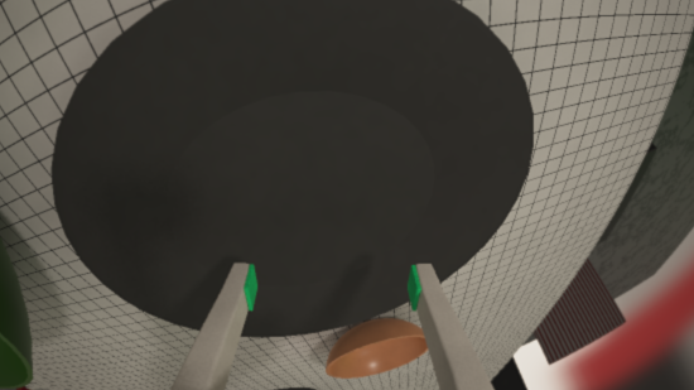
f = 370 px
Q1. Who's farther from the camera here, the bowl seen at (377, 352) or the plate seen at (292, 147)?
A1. The bowl

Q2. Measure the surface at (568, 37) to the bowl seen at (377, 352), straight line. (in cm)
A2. About 29.8 cm

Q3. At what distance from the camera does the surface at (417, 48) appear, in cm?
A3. About 11.6 cm

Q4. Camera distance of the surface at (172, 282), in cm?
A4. About 17.9 cm

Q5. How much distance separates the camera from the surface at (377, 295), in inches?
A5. About 9.2 in

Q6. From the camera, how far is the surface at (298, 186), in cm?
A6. About 16.0 cm

